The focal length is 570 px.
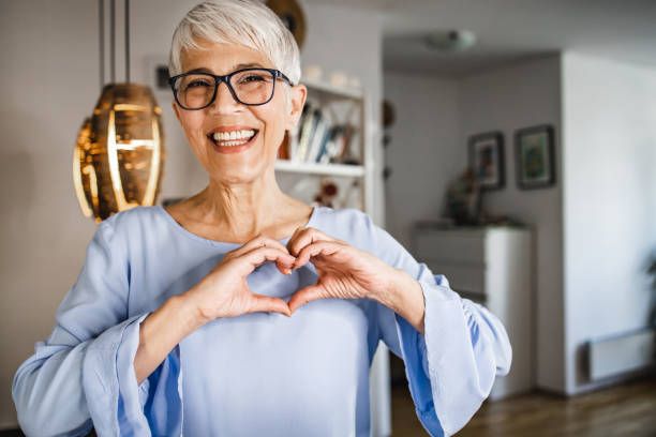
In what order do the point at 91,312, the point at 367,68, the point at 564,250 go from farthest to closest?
the point at 564,250, the point at 367,68, the point at 91,312

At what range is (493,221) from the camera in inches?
164

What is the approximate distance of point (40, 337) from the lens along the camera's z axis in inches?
39.1

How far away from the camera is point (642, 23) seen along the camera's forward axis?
10.5ft

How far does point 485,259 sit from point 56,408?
3.43 m

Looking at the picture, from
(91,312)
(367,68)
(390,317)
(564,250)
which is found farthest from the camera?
(564,250)

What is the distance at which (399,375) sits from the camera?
392cm

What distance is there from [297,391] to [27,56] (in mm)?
732

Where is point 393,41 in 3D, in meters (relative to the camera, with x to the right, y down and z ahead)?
(0.41, -1.10, 3.54)

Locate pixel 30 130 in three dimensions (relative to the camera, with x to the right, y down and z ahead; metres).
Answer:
(-0.52, -0.16, 1.01)

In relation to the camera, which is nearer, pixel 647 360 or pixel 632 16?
pixel 632 16

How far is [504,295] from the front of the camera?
391 cm

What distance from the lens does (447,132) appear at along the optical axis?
4.63m

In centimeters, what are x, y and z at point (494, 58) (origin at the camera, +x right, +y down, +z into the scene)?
(116, -112, 399)

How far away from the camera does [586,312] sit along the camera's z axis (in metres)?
3.99

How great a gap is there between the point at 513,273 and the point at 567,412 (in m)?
0.95

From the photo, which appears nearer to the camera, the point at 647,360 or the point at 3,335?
the point at 3,335

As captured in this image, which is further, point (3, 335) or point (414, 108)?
point (414, 108)

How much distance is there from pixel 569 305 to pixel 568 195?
748 millimetres

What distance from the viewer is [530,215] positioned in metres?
4.11

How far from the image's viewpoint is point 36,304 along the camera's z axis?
3.35ft

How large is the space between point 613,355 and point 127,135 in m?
3.97

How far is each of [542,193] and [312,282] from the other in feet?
11.4
